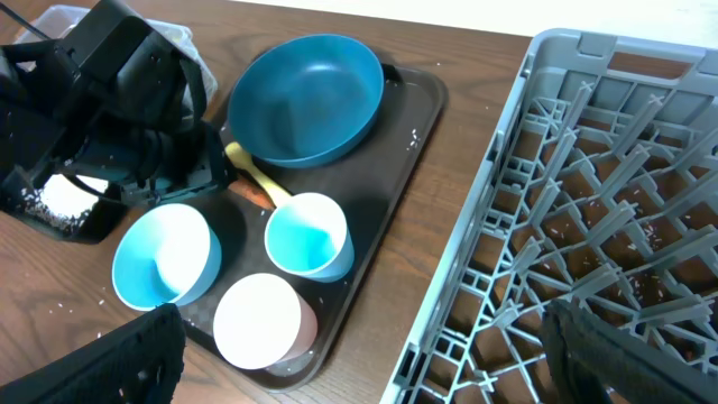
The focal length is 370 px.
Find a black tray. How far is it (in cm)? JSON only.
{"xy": [362, 180], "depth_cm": 43.5}
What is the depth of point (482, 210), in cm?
33.8
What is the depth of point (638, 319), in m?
0.303
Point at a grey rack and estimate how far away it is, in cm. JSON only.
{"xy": [587, 222], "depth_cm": 35.0}
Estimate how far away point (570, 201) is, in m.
0.353
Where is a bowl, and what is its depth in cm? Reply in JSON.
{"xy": [168, 256], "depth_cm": 44.7}
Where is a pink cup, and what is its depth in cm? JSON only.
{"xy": [265, 319], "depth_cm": 30.4}
